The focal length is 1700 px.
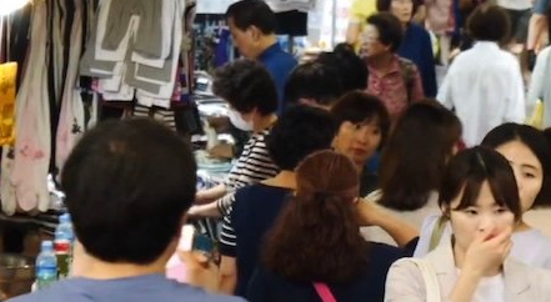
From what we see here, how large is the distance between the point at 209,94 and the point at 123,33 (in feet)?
9.32

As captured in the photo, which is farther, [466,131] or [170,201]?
[466,131]

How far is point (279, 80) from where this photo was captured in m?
8.62

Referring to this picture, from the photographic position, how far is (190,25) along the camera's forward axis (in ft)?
26.4

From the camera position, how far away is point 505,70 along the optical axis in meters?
9.86

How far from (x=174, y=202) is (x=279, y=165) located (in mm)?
2784

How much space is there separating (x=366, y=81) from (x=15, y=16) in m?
2.19

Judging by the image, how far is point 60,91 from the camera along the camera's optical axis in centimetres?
758

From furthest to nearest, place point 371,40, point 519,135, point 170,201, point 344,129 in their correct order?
point 371,40
point 344,129
point 519,135
point 170,201

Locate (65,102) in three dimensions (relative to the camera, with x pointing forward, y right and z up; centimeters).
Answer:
(757, -92, 21)

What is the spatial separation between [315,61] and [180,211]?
17.3 ft

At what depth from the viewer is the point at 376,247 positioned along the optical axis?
445 centimetres

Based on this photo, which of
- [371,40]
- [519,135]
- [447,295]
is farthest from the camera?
[371,40]

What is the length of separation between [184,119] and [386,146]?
8.51 ft

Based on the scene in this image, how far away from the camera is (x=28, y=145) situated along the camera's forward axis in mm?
7536

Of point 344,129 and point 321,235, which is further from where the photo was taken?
point 344,129

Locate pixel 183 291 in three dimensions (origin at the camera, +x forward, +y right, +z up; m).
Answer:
(2.87, -0.15, -0.24)

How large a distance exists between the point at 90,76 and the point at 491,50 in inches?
123

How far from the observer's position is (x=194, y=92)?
911 cm

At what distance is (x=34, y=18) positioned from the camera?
7450 millimetres

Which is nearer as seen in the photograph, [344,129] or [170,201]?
[170,201]

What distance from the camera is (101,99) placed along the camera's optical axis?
7673 millimetres

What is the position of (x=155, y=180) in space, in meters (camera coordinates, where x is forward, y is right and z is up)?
(2.80, -0.20, -0.05)
